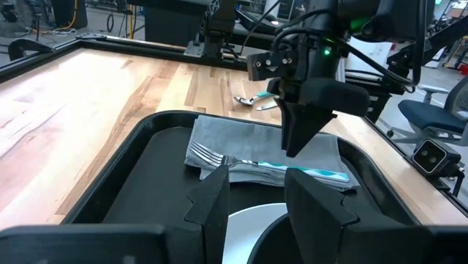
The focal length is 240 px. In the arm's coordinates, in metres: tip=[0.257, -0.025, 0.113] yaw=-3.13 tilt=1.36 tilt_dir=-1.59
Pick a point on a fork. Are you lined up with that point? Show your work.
Fork: pixel (219, 159)
Where the gripper would land if lowered vertically: below the image
Gap right in the image ~ -0.012 m
Gap up in the image ~ 0.169 m
Image right, in the arm's axes = (cos(yaw), sin(yaw)) = (cos(-3.13), sin(-3.13)) = (-1.000, -0.012)
Image up, in the arm's axes = (-sin(yaw), cos(yaw)) = (0.012, -1.000)
Move = gap right * image right + gap up * image up = -0.012 * (-1.000, -0.012) + 0.169 * (0.012, -1.000) = (0.014, -0.169) m
Target = tip + move = (0.257, -0.025) + (0.014, -0.169) = (0.271, -0.194) m
Length of the move = sqrt(0.014**2 + (-0.169)**2) = 0.170 m
Lined up (within 0.02 m)? 0.170 >= 0.02, so no
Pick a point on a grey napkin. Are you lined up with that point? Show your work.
Grey napkin: pixel (248, 143)
Where the gripper would land if lowered vertically: below the image
Gap right in the image ~ 0.030 m
Gap up in the image ~ 0.220 m
Image right, in the arm's axes = (cos(yaw), sin(yaw)) = (cos(-3.13), sin(-3.13)) = (-1.000, -0.012)
Image up, in the arm's axes = (-sin(yaw), cos(yaw)) = (0.012, -1.000)
Move = gap right * image right + gap up * image up = 0.030 * (-1.000, -0.012) + 0.220 * (0.012, -1.000) = (-0.027, -0.220) m
Target = tip + move = (0.257, -0.025) + (-0.027, -0.220) = (0.230, -0.245) m
Length of the move = sqrt((-0.027)**2 + (-0.220)**2) = 0.222 m
Lined up (within 0.02 m)? 0.222 >= 0.02, so no
